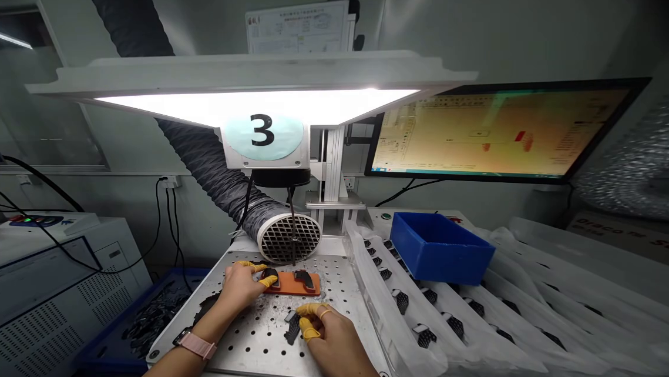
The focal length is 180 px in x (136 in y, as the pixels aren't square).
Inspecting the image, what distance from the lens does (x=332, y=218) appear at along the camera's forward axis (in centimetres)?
73.1

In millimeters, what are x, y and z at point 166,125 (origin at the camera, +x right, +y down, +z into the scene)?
(-493, -251, 456)

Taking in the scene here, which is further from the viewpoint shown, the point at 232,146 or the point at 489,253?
the point at 489,253

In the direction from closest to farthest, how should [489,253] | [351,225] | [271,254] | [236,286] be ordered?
[236,286] < [489,253] < [271,254] < [351,225]

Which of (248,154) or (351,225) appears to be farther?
(351,225)

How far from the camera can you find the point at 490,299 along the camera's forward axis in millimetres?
368

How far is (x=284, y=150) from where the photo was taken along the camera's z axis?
19.6 centimetres

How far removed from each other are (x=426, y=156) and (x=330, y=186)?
25.5 centimetres

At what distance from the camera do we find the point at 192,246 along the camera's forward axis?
107.8cm

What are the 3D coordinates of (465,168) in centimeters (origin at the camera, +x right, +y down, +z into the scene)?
(30.9, -6.4, 54.7)

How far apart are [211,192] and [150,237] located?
816 millimetres

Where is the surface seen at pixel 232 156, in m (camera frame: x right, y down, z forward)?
(-0.115, -0.049, 0.190)

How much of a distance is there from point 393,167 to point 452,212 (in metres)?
0.385

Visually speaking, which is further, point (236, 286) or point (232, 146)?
point (236, 286)

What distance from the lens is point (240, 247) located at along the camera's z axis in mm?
479

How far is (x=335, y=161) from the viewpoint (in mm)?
537

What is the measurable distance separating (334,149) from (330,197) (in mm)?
184

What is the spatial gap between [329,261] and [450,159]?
17.48 inches

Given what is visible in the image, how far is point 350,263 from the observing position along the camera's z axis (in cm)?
46.1

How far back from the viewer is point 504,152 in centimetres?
53.4

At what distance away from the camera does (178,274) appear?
931 mm

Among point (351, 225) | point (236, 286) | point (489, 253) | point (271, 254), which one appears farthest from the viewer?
point (351, 225)

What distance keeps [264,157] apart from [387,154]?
39.1 centimetres
